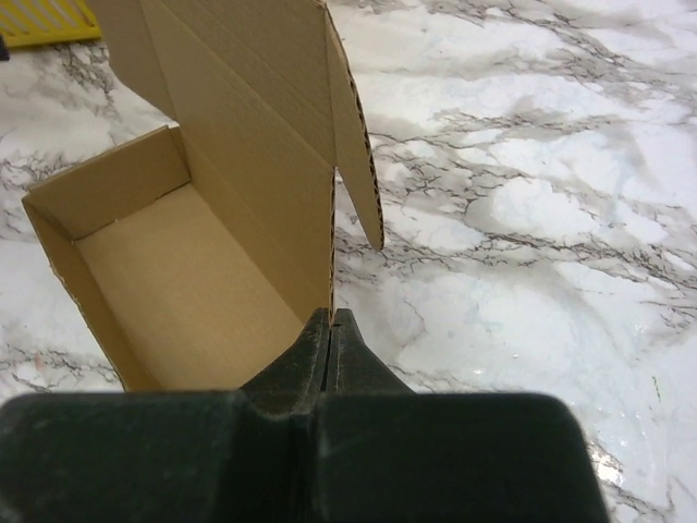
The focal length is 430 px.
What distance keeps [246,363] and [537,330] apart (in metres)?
0.172

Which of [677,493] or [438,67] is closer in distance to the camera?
[677,493]

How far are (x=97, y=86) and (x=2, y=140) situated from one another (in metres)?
0.090

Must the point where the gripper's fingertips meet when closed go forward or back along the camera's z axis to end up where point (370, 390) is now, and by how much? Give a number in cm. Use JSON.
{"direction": "back", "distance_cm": 6.9}

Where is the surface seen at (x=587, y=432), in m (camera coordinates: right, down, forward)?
(0.128, 0.091, 0.229)

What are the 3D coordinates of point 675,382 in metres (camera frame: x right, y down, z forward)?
(0.179, 0.066, 0.233)

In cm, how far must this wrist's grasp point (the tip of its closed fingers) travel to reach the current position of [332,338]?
3.5

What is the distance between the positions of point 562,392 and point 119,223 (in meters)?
0.303

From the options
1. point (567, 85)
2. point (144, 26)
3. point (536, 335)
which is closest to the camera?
point (144, 26)

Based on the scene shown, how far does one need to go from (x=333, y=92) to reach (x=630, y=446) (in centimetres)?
23.8

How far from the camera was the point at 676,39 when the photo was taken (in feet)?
1.039

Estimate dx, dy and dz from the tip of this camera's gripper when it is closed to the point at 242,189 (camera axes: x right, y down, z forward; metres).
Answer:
(-0.050, -0.058, 0.069)

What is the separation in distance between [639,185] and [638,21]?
149mm

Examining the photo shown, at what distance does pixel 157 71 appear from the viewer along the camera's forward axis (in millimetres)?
239

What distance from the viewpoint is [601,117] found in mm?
299

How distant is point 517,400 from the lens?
0.034 meters

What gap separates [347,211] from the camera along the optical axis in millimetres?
295

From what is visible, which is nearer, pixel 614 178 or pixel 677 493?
pixel 677 493

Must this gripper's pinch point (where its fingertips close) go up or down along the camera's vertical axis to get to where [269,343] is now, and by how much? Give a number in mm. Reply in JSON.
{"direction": "down", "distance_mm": 27}

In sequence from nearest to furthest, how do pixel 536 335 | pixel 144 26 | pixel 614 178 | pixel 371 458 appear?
pixel 371 458
pixel 144 26
pixel 536 335
pixel 614 178

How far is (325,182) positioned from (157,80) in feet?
0.557

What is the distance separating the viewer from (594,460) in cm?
22.4

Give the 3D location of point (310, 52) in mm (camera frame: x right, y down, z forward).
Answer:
(-10, -52, 106)

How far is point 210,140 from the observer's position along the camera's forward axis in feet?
0.733

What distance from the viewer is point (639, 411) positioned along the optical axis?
0.754ft

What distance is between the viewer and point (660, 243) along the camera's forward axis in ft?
0.860

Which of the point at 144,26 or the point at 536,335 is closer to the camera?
the point at 144,26
